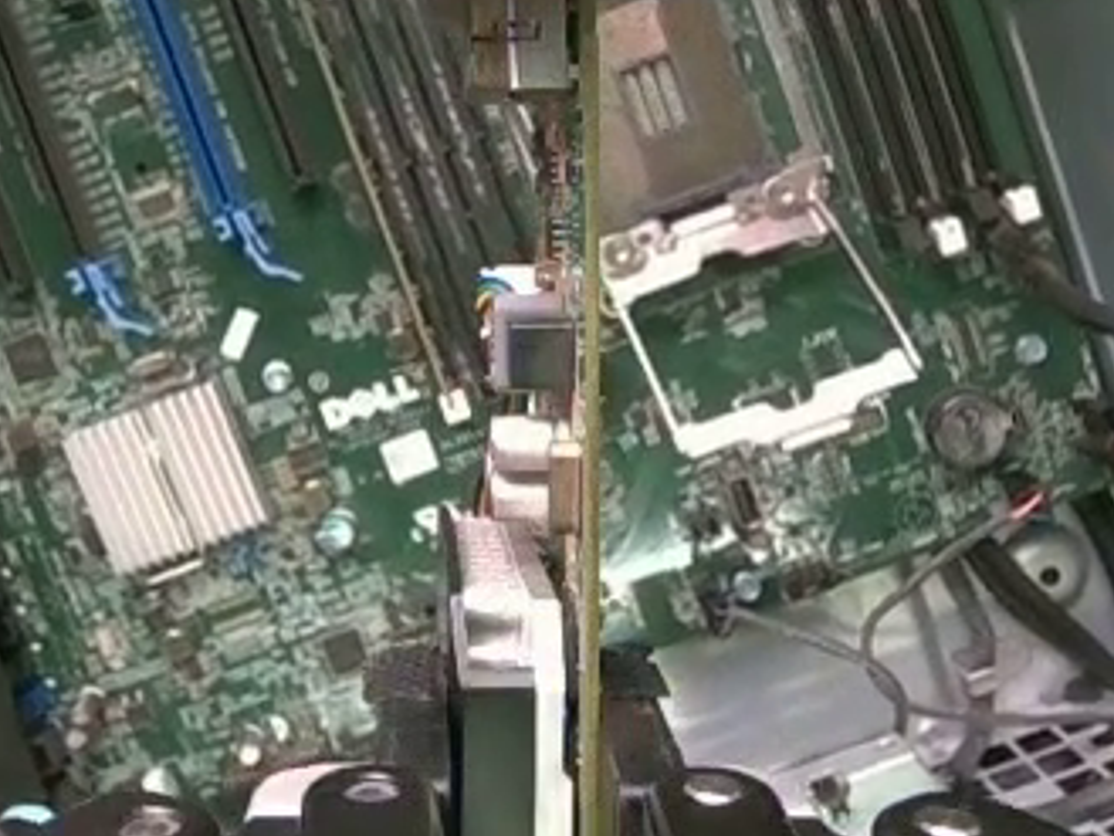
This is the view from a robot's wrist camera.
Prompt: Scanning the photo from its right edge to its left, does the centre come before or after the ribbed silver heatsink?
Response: Before

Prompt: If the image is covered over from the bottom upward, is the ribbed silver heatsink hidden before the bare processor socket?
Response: Yes

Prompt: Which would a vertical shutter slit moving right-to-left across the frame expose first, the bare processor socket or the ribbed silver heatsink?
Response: The bare processor socket

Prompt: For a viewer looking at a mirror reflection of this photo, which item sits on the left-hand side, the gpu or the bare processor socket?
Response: The bare processor socket

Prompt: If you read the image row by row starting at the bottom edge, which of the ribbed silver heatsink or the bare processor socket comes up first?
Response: The ribbed silver heatsink

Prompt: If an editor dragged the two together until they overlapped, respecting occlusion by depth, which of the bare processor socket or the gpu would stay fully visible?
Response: The gpu

